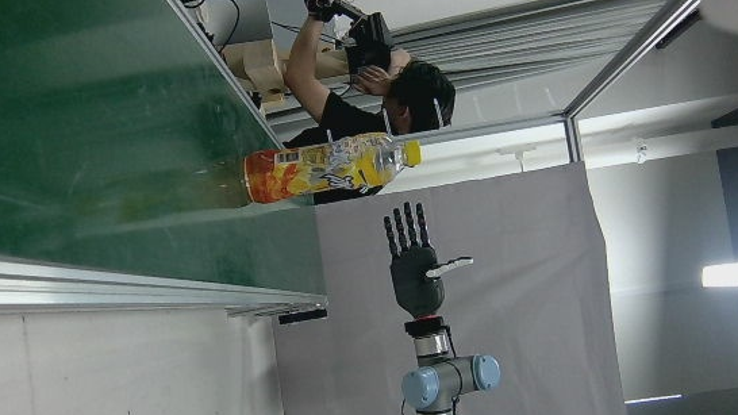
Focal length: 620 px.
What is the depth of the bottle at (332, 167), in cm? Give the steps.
Physical size ≈ 5.7 cm
Endpoints: (329, 142), (336, 186)
Size in pixels = √((336 - 329)² + (186 - 142)²) = 45 px
Distance from the camera = focal length × physical size / size in pixels = 620 × 5.7 / 45 = 78.5 cm
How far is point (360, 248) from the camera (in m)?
1.753
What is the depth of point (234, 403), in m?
1.281
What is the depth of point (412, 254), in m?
1.374
